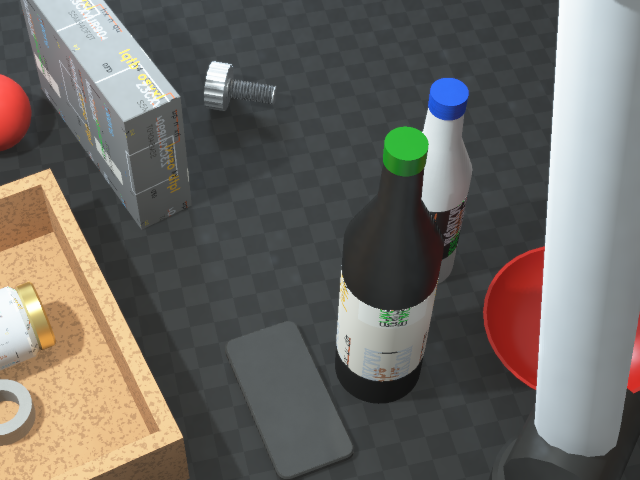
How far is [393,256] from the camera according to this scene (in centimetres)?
85.3

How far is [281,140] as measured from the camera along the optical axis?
3.898 feet

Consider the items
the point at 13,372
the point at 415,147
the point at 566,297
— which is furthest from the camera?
the point at 13,372

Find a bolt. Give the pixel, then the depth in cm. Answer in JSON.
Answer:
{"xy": [230, 88], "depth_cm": 118.9}

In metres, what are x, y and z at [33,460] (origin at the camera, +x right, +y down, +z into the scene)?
(-0.237, 0.183, 0.974)

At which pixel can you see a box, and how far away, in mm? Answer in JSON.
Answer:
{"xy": [113, 103], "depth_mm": 1004}

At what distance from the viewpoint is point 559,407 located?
2.626 feet

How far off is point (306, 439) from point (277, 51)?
1.518 ft

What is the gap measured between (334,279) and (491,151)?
22.5 centimetres

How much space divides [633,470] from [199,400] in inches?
14.64

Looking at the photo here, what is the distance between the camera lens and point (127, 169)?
41.62 inches

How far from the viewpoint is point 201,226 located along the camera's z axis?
112.2cm

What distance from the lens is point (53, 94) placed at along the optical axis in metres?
1.183

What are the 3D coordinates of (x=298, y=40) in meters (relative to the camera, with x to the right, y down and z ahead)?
(-0.023, -0.216, 1.272)

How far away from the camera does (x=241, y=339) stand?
1.041m

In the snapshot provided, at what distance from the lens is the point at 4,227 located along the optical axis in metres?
1.073

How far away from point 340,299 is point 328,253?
172 millimetres

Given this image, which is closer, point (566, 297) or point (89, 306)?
point (566, 297)

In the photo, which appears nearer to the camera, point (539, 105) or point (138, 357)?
point (138, 357)
